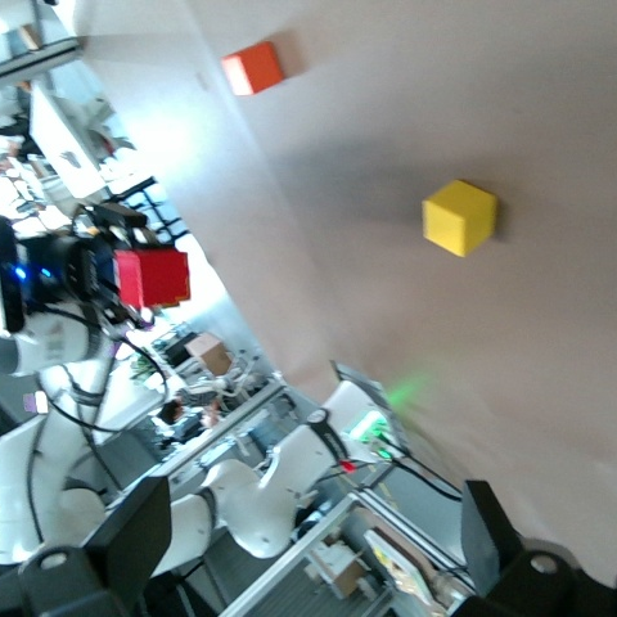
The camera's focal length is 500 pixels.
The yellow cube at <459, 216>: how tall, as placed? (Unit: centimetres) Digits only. 5.3
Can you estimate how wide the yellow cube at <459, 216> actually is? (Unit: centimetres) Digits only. 7.7
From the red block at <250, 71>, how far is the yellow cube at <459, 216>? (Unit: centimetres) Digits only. 36.2
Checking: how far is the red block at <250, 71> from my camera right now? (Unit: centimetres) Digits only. 63.7
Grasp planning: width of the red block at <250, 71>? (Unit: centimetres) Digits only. 7.0
